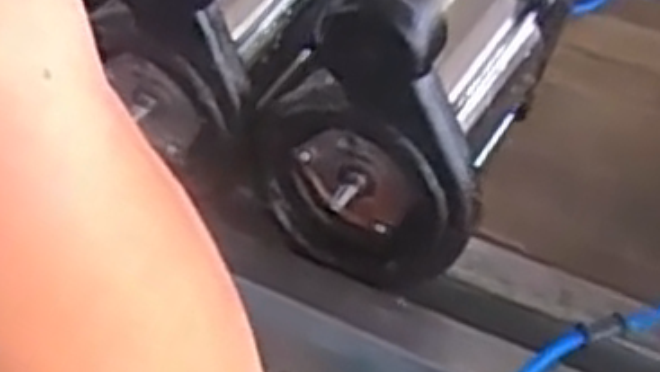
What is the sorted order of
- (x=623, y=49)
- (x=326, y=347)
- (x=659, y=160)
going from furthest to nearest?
(x=623, y=49)
(x=659, y=160)
(x=326, y=347)

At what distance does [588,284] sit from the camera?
0.685 meters

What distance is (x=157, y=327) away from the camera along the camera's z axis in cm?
31.4

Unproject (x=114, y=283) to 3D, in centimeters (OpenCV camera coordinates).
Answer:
(-5.2, 2.3, 30.0)

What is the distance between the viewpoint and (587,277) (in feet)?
2.266

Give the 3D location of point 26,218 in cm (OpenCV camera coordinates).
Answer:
(-6.9, 0.7, 28.4)

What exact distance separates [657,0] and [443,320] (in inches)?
13.90

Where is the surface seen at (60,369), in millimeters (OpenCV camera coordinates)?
(-68, 47, 314)

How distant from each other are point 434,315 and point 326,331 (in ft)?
0.184

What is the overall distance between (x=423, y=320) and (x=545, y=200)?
0.134 meters

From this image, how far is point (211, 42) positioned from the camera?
0.643 metres

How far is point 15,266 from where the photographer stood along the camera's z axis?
29.4 centimetres

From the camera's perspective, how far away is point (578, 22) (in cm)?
86.7

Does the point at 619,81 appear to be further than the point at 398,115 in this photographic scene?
Yes

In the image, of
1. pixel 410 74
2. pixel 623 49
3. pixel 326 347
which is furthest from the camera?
pixel 623 49

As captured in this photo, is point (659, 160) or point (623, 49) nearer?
point (659, 160)

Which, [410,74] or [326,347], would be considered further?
[326,347]

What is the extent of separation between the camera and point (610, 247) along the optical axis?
0.702 metres

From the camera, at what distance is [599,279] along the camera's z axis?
0.690 m

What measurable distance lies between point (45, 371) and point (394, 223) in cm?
36.9

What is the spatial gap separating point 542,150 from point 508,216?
0.078m

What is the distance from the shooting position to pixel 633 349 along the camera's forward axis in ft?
2.123

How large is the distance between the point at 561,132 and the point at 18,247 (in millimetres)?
556
